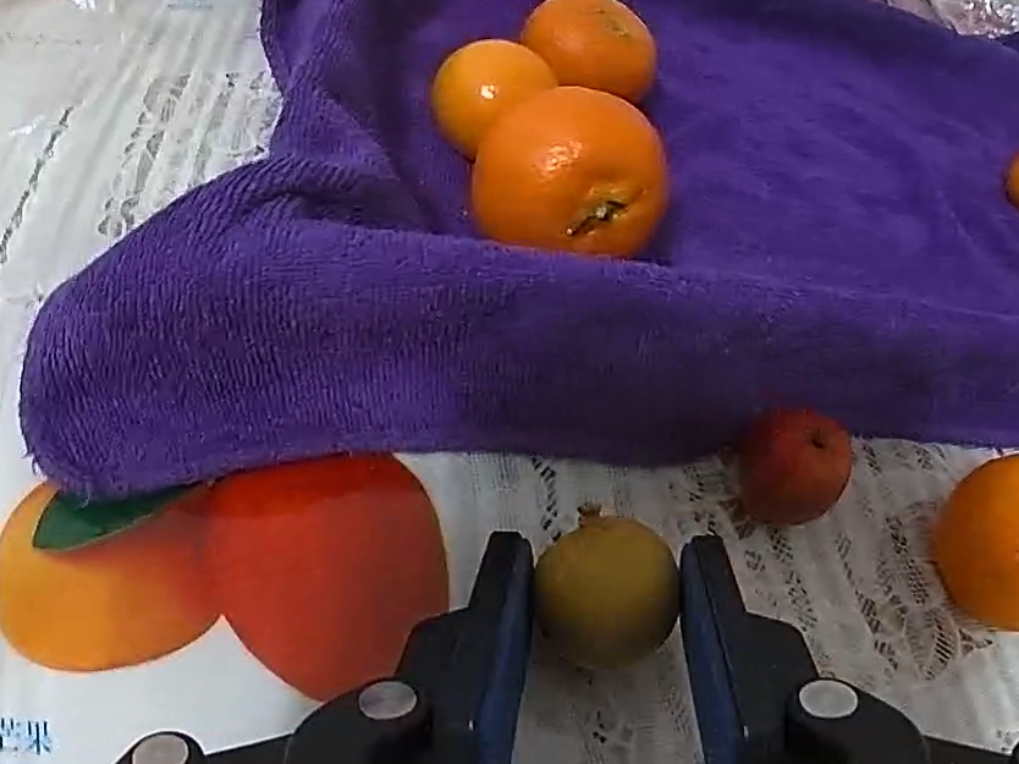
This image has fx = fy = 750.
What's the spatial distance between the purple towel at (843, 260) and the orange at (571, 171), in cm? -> 10.1
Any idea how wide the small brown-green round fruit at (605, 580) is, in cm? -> 2.2
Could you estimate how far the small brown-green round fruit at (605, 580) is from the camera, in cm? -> 10.8
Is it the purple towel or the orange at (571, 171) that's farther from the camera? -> purple towel
